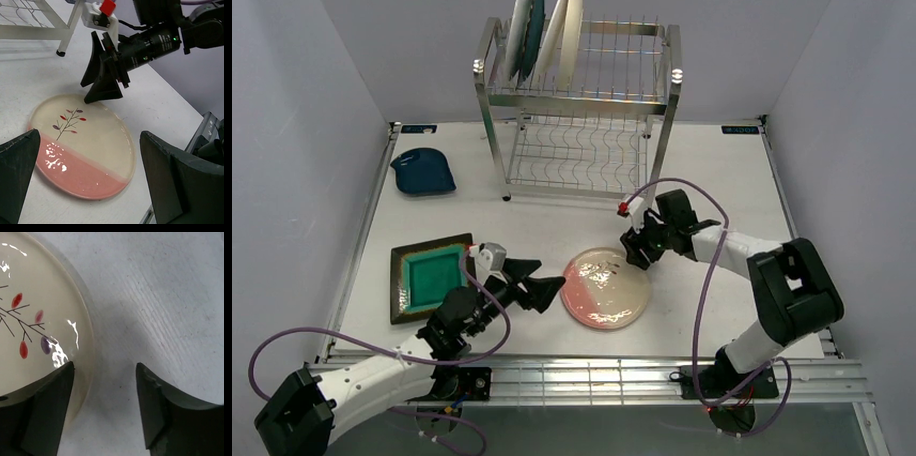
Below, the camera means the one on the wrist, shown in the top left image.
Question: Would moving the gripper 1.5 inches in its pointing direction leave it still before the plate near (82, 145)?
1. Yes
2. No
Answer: 1. Yes

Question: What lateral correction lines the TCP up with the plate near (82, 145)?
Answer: 18 millimeters left.

